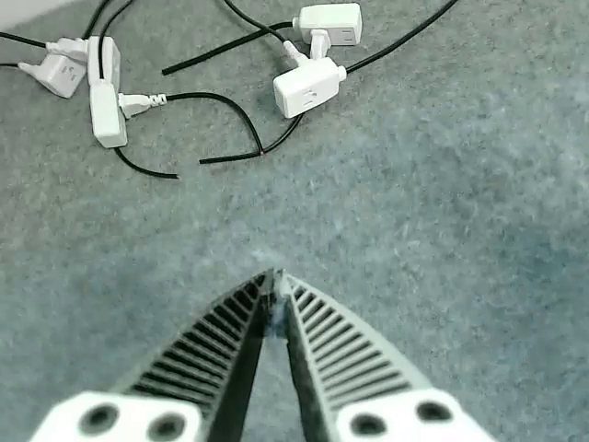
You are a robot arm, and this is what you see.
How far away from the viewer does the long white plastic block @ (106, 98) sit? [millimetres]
About 345 millimetres.
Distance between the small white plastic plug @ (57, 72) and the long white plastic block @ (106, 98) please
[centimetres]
7.9 centimetres or so.
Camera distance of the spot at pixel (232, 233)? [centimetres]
Maybe 31.7 centimetres.
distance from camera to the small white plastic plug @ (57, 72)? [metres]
It's roughly 0.381 metres from the lens.
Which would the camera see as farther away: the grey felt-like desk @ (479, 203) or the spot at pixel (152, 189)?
the spot at pixel (152, 189)
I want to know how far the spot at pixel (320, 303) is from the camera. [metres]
Around 0.110 metres.
